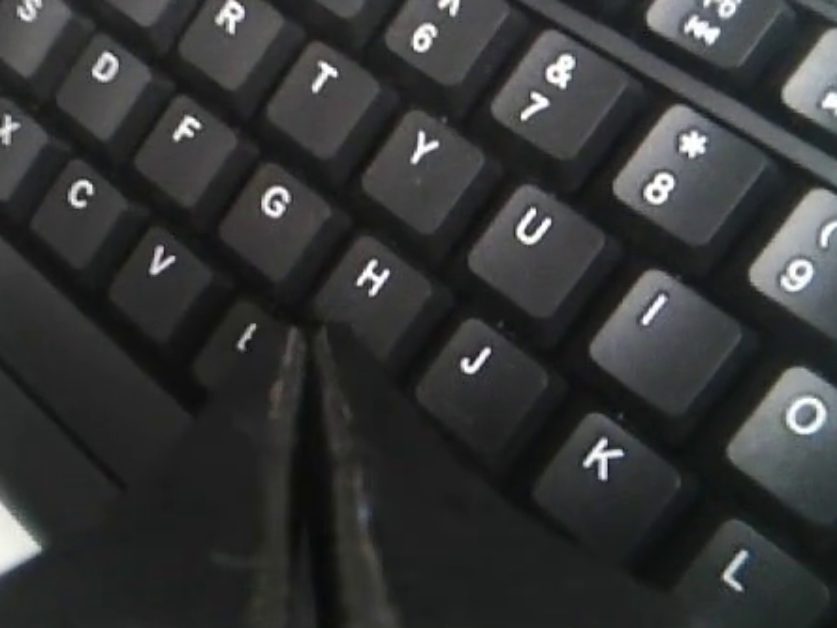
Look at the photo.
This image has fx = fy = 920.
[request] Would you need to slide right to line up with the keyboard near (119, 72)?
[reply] No.
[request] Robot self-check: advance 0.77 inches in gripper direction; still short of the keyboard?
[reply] Yes.
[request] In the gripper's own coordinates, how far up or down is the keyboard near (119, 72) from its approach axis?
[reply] 1.5 inches up.
